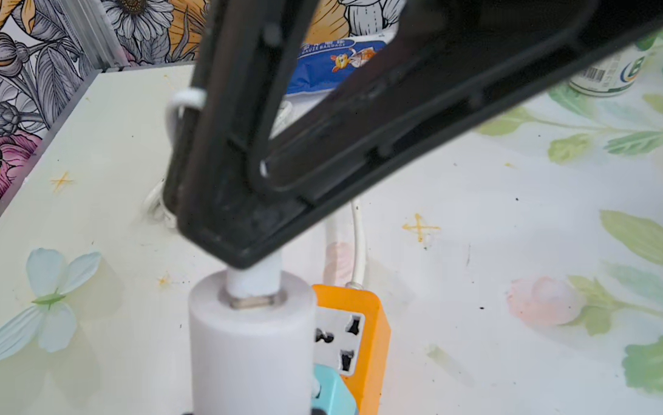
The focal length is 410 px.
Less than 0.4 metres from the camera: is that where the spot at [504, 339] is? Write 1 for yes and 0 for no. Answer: 1
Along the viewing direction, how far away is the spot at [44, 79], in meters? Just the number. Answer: 0.496
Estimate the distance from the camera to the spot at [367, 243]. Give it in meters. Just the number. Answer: 0.338
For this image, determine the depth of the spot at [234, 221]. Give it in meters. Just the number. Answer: 0.065
